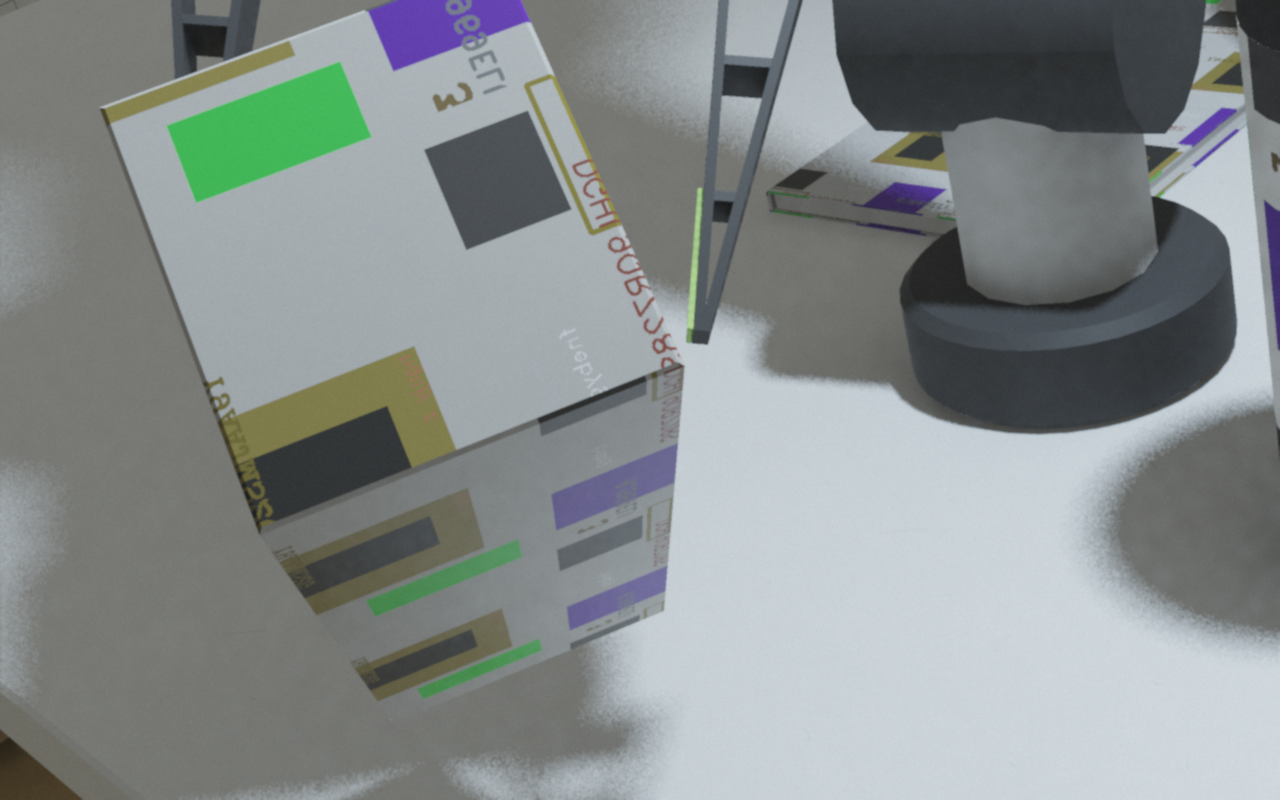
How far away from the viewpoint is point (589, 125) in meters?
0.99

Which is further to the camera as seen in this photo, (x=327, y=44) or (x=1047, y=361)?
(x=1047, y=361)

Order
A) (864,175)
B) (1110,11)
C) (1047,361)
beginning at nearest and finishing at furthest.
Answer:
(1110,11)
(1047,361)
(864,175)

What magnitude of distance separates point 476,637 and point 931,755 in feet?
0.51

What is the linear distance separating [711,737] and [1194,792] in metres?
0.13

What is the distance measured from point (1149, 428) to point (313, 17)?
0.75 metres

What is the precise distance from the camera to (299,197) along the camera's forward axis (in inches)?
12.74

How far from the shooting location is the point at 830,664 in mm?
580

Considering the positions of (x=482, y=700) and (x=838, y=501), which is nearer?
(x=482, y=700)

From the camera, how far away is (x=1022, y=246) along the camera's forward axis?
65.2 cm

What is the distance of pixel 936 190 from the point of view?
81.5 centimetres

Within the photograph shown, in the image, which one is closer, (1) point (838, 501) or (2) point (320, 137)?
(2) point (320, 137)

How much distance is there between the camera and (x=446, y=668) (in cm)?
45.2

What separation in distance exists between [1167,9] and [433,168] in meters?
0.36

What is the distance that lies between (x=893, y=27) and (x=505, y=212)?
32.8 cm

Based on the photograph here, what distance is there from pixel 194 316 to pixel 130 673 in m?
0.37

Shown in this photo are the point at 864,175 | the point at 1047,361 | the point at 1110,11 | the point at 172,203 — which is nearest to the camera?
the point at 172,203

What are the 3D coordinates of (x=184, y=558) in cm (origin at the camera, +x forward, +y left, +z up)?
(71.7, 15.8, -5.5)

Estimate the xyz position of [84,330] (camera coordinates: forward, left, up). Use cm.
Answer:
(91.6, 24.6, 3.1)

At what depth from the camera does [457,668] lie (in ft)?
1.50

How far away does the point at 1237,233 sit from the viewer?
747 millimetres

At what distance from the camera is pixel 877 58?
0.63 m

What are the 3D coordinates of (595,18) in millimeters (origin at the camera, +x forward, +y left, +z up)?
(1135, 24, 209)
